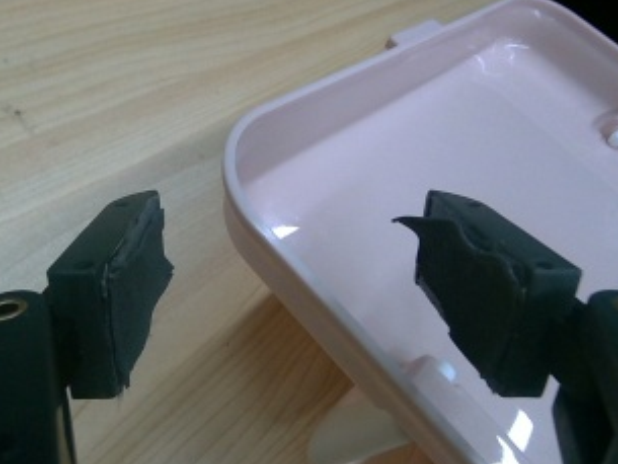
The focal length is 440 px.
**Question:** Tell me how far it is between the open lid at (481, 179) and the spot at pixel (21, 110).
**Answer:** About 0.206 m.

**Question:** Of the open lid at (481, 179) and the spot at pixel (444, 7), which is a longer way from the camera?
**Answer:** The spot at pixel (444, 7).

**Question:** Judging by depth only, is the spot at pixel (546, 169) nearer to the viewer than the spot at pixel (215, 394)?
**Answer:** No.

